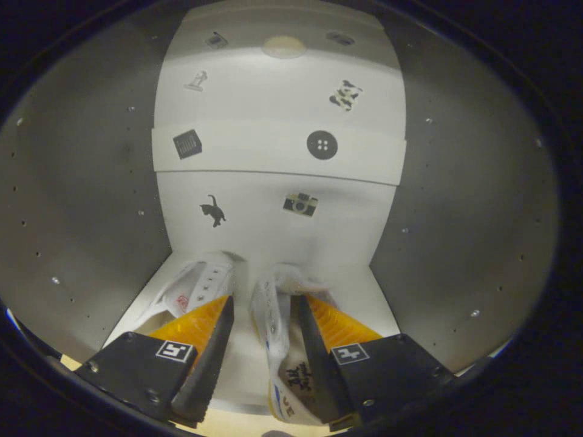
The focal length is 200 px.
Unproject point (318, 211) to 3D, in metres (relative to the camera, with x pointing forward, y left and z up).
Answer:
(0.249, -0.035, 0.010)

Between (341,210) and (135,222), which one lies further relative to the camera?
(341,210)

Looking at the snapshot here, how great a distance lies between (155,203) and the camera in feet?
0.710

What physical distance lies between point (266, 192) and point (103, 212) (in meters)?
0.189

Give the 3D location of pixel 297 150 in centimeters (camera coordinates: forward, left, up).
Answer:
(21.0, -0.9, 8.8)

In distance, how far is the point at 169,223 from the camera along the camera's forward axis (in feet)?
0.799

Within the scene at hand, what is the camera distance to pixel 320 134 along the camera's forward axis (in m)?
0.203

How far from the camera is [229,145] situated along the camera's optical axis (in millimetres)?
201

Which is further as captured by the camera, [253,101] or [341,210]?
[341,210]

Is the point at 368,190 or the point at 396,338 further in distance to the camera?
the point at 368,190

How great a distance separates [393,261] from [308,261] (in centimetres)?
12.6

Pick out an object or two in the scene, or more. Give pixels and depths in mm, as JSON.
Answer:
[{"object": "back panel", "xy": [260, 206], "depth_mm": 240}, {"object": "cabinet floor", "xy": [351, 291], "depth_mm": 246}]

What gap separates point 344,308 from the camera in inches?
8.57

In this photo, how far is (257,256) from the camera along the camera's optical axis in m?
0.273

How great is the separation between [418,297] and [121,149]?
0.375 m

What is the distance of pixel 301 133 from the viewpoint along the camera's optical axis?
20.1 cm

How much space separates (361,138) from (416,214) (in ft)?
0.404

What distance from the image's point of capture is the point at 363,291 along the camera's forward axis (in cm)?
24.8
